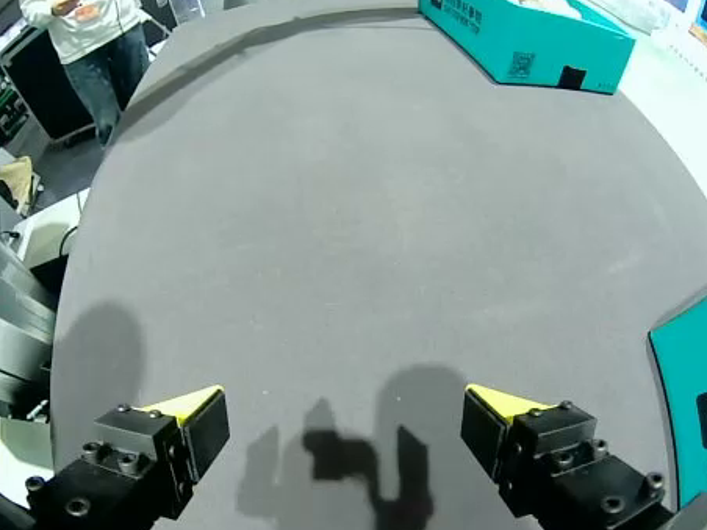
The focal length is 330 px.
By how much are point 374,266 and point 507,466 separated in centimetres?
21.3

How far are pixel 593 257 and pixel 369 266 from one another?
23.0 cm

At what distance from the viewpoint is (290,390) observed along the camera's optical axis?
0.231 metres

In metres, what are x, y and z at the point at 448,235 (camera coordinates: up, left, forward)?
(0.027, -0.085, 0.290)

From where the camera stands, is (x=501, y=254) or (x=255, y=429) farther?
(x=501, y=254)

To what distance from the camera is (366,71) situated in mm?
437

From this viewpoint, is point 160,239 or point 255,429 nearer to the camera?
point 255,429

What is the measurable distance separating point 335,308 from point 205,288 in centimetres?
11.9

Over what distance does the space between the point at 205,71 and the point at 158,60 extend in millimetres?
226

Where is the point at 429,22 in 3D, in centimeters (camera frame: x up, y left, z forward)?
(51.2, -16.3, 55.0)

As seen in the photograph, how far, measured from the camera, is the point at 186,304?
0.879ft

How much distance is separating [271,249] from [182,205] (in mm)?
129

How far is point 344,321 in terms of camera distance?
256 millimetres

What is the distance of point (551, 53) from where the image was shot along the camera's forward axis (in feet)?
1.192

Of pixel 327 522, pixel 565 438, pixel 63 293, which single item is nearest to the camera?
pixel 565 438

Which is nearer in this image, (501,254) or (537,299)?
(537,299)

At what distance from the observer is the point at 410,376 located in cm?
23.3

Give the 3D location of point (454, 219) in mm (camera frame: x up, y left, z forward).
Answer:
(43, -94, 298)

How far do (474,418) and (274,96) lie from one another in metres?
0.453

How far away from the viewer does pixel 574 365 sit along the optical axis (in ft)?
0.736

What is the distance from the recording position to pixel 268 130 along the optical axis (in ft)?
1.233

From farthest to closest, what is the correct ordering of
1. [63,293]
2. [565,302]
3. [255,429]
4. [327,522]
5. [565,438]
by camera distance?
[63,293], [565,302], [255,429], [327,522], [565,438]

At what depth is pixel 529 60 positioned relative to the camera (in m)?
0.376
